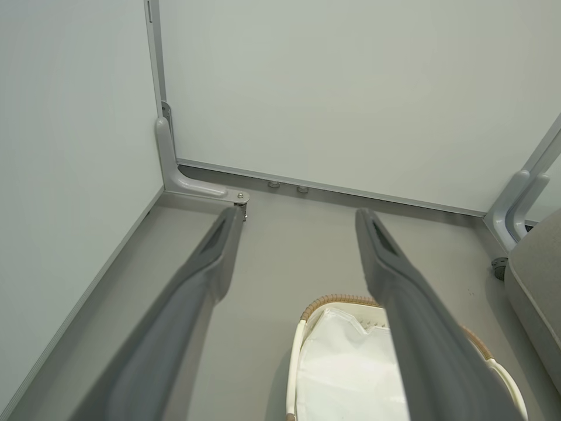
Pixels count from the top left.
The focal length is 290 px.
Operator: Can you tell how far the point at (256, 294) is from the camera, in centimetres? No need to be exact.
Robot: 64 cm from the camera.
Operator: The point at (184, 129) or the point at (286, 281): which one is nearer the camera?
Robot: It's the point at (286, 281).
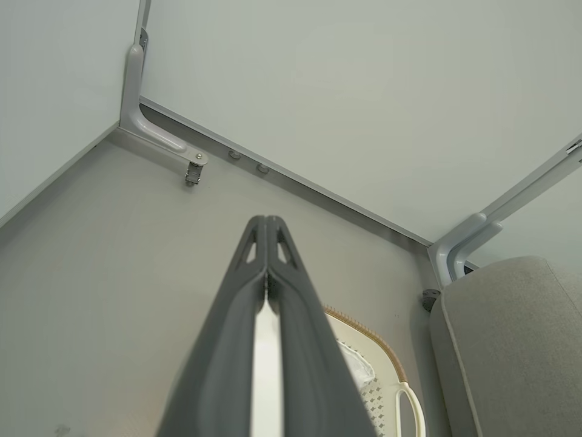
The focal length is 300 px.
Operator: Can you tell how far the point at (482, 50) is from the camera, in centimetres? No need to be exact.
Robot: 63 cm from the camera.
Operator: The point at (299, 232) or the point at (336, 62): which one is nearer the camera?
Robot: It's the point at (336, 62).
